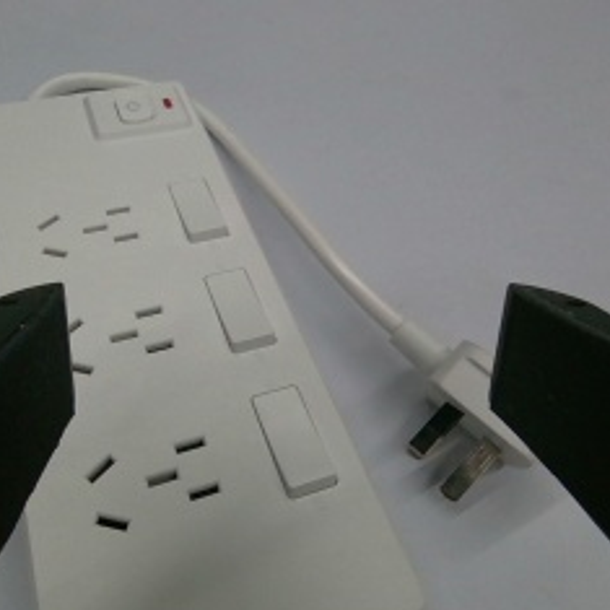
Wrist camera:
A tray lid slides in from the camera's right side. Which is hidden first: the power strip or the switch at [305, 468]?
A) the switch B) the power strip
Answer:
A)
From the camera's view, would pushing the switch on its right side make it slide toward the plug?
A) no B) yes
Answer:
A)
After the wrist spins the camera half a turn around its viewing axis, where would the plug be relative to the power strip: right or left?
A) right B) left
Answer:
B)
